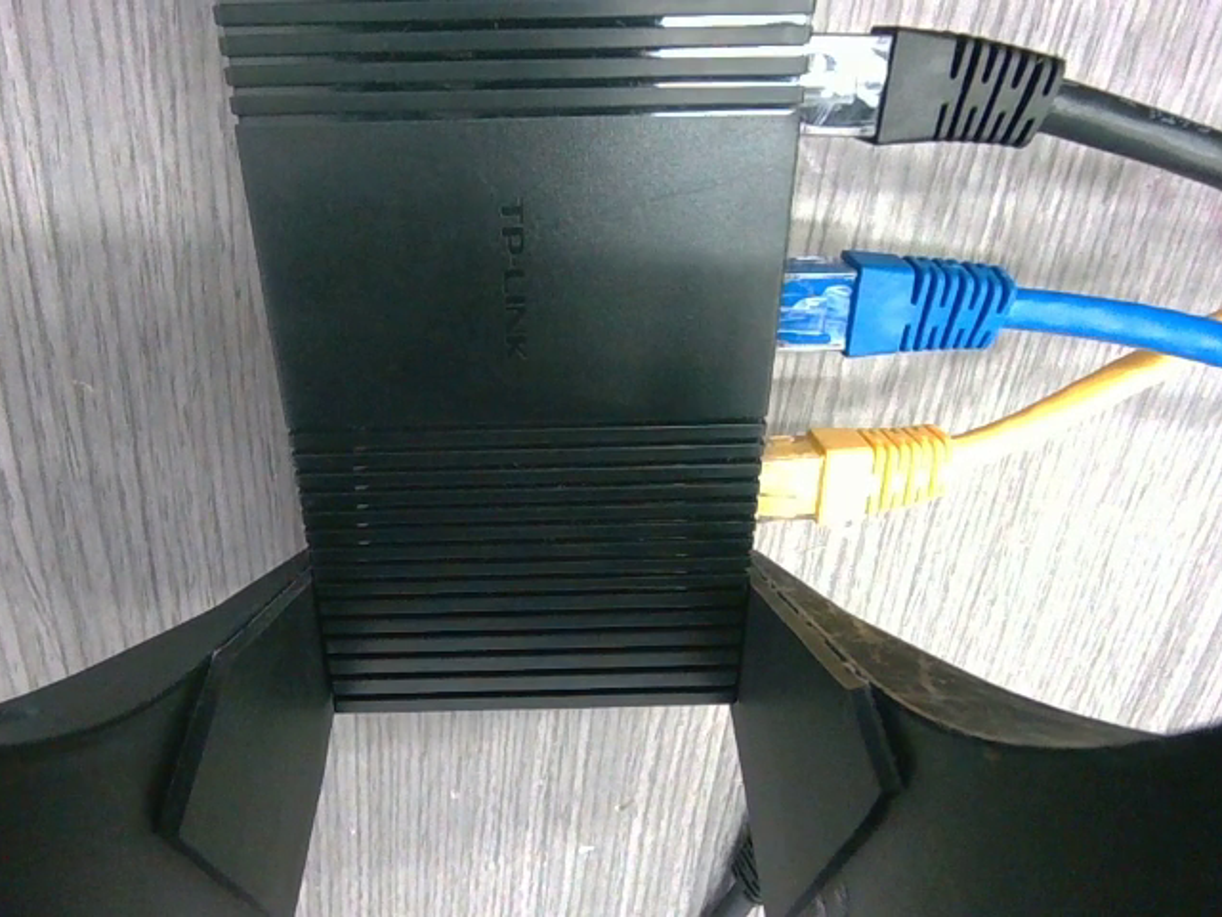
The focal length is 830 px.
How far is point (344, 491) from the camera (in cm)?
11.1
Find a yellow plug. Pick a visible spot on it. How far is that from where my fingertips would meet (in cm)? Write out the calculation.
Where the fingertips would meet: pixel (526, 562), depth ≈ 14.9 cm
Yellow plug: pixel (839, 476), depth ≈ 12.7 cm
Forward = object depth - fingertip depth = 12.7 - 14.9 = -2.2 cm
Right of the fingertips ≈ 4.9 cm
Down from the fingertips ≈ -1.6 cm
Straight-line distance = √(forward² + right² + down²) = √((-2.2)² + 4.9² + (-1.6)²) = 5.6 cm
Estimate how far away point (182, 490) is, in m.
0.142
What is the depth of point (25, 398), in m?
0.132
